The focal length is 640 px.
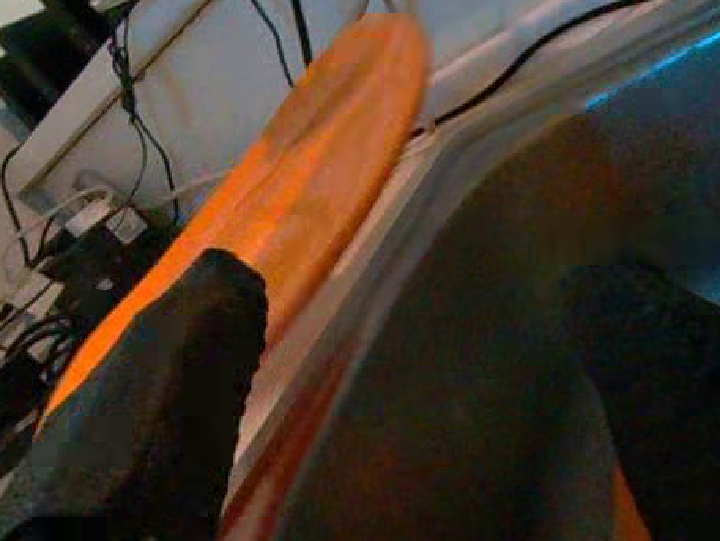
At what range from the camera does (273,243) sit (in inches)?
8.44

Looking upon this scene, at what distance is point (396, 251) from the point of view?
36.5 cm

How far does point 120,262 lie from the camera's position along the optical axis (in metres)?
0.711

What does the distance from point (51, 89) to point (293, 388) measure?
0.644 meters

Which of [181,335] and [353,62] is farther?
[353,62]

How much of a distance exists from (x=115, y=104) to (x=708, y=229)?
0.585 meters

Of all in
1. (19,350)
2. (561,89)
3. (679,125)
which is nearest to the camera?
(679,125)

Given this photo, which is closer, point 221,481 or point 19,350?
point 221,481

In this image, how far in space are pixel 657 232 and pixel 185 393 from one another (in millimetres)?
359

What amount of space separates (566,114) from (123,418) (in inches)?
13.61

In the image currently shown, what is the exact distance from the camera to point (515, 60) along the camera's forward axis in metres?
0.447

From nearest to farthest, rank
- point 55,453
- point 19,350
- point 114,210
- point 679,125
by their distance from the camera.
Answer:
point 55,453 < point 679,125 < point 19,350 < point 114,210

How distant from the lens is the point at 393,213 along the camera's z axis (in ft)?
1.370

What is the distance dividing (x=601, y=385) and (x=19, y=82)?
2.986 feet

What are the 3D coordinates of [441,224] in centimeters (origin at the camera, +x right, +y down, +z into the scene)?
(4.8, -2.7, 36.3)

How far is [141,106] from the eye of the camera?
2.162 feet

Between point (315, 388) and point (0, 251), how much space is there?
718mm

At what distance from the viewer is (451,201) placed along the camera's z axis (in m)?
0.377

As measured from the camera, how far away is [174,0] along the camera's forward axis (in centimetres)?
52.7

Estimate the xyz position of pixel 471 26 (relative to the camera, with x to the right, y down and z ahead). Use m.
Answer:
(0.084, -0.182, 0.456)

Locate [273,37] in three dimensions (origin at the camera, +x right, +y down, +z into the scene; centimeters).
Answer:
(-7.2, -19.5, 51.7)

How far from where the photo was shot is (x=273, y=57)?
0.531 meters

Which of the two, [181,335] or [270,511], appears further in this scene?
[270,511]
